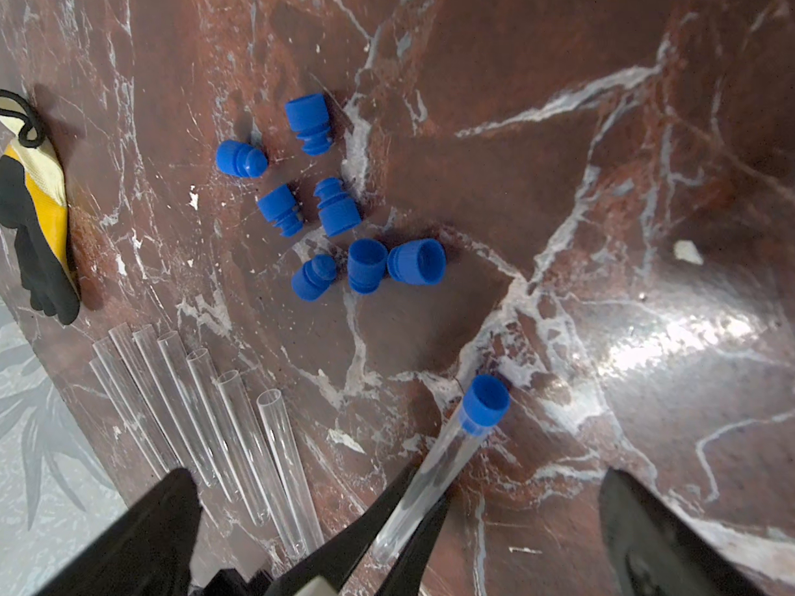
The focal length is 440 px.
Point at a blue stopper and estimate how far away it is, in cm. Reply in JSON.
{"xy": [416, 260], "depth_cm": 15.5}
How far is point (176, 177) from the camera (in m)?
0.26
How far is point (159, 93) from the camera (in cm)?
24.1
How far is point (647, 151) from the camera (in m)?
0.12
